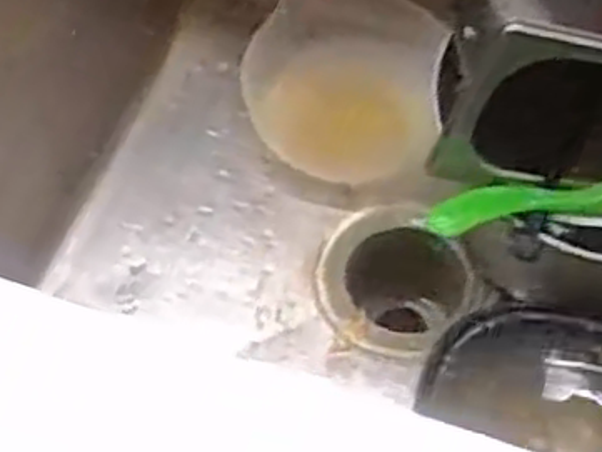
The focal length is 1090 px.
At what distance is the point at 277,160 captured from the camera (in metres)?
0.792

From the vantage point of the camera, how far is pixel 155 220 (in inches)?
30.03

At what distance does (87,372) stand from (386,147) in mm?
461

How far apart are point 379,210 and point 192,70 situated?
17.7 centimetres

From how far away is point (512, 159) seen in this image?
23.79 inches

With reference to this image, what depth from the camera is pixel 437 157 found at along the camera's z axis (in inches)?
23.94

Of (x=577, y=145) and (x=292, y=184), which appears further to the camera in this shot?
(x=292, y=184)

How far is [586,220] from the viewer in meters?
0.603

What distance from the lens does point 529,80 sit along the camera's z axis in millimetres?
566

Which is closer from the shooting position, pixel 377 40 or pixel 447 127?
pixel 447 127

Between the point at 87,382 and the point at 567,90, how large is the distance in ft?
1.070

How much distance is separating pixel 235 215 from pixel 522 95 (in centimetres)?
26.4

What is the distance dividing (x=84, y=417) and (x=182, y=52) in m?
0.502

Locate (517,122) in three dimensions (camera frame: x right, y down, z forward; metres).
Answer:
(0.117, -0.056, 0.586)

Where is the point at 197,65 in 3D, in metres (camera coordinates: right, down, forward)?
(-0.077, -0.120, 0.816)

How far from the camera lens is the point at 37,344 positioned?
359mm

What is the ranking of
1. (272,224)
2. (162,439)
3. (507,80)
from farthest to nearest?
(272,224), (507,80), (162,439)

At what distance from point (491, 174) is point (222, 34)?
1.015 feet

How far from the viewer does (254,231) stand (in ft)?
2.492

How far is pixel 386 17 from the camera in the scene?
0.812 m

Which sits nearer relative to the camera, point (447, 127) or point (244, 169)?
point (447, 127)

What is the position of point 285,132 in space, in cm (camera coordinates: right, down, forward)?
(-1.1, -6.8, 79.3)

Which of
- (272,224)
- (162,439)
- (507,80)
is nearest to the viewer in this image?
(162,439)
